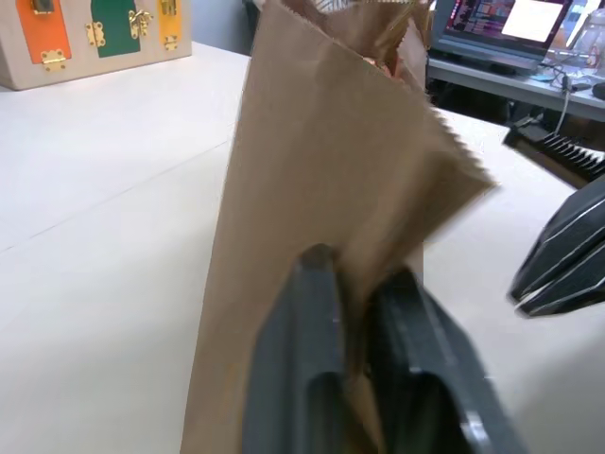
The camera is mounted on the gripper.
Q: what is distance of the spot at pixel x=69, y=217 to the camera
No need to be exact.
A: 12 inches
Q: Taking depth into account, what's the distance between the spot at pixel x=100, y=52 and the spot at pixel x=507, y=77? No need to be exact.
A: 36 inches
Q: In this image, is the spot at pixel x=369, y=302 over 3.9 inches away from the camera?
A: No
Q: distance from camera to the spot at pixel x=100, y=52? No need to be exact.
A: 22 inches
